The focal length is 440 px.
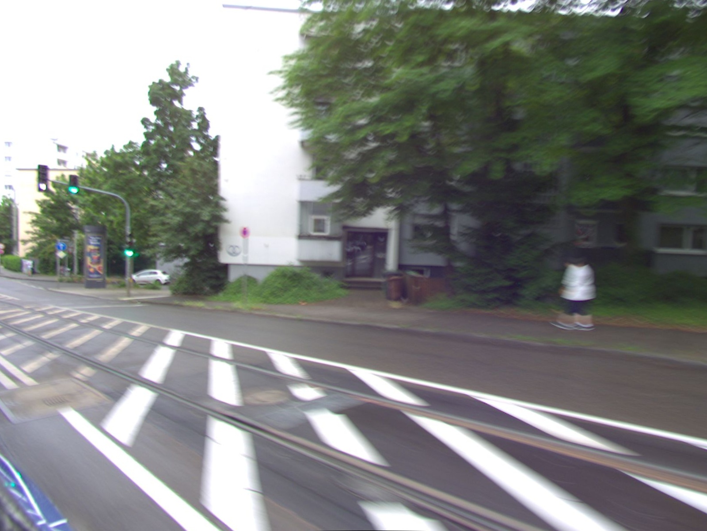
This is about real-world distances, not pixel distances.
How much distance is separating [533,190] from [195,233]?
633 inches

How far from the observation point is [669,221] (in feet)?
68.1

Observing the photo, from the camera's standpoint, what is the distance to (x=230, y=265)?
73.7 feet

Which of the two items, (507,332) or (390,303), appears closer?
(507,332)

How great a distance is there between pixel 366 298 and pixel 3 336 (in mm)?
11107

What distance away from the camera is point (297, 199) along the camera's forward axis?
2225 centimetres

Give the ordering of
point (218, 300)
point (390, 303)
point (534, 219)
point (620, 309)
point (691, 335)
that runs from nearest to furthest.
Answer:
point (691, 335) < point (620, 309) < point (534, 219) < point (390, 303) < point (218, 300)

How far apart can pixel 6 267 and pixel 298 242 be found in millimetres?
55701

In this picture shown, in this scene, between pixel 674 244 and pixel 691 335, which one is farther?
pixel 674 244

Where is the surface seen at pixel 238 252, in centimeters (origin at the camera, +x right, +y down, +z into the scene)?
(-570, -60, 2229)

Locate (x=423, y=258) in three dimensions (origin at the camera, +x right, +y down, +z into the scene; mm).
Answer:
(3437, -314, 21322)

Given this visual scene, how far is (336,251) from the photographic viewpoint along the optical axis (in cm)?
2108

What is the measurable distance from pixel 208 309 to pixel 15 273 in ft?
157

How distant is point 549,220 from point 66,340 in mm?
12165

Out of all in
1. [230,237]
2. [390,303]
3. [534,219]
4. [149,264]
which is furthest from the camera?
[149,264]

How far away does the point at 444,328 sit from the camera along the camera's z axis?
987 cm

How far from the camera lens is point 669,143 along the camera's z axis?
30.5 feet

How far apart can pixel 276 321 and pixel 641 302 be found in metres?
10.0

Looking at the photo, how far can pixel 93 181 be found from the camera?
3558 cm

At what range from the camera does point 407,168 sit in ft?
35.0

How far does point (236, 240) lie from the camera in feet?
73.2

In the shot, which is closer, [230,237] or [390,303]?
[390,303]

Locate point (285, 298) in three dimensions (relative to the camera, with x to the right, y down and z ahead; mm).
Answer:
(-2762, 1277, 18068)
